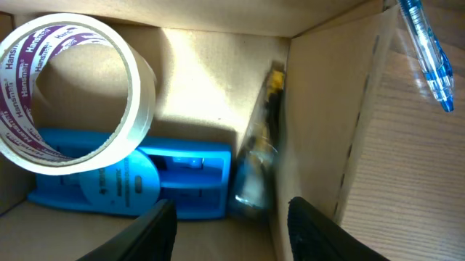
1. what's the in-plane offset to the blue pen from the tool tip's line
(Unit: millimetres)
131 millimetres right / 49 millimetres up
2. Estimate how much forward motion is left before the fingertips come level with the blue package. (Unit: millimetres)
61 millimetres
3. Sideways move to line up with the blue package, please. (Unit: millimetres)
37 millimetres left
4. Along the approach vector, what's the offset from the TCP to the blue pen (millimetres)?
85 millimetres
